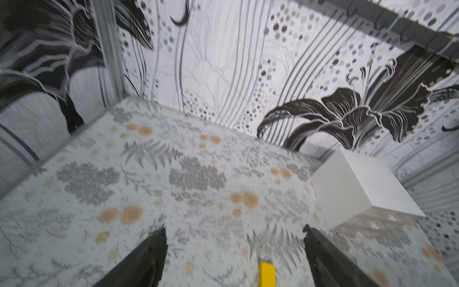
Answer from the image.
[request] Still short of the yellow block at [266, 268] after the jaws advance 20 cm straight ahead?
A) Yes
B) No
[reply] B
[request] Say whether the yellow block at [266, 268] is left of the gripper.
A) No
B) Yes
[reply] A
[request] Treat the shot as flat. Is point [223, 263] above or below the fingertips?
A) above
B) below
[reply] B
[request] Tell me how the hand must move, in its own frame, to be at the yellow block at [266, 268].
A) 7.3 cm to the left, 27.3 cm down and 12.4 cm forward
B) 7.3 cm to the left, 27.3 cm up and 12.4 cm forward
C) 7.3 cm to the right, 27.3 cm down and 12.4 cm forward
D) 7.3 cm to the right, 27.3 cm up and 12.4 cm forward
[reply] C
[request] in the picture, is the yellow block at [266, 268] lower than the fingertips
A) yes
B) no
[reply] A
